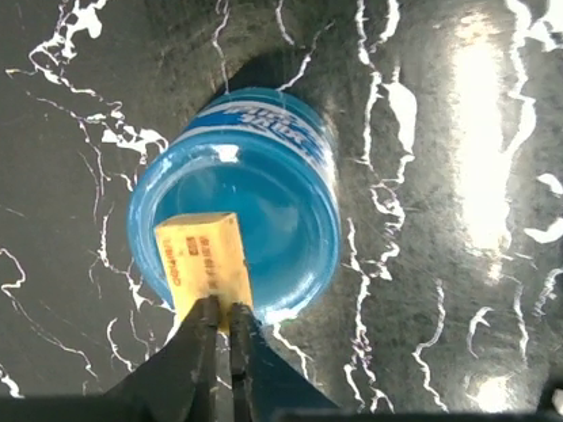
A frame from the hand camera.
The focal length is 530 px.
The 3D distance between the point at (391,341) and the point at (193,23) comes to 16.5 cm.
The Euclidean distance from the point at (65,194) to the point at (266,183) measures 12.9 cm.
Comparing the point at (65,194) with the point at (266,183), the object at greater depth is the point at (65,194).
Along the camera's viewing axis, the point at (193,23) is 20.1 cm out.
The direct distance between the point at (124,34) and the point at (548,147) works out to 16.7 cm.
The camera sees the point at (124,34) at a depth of 20.4 cm.
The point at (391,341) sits 25.1 cm from the camera.
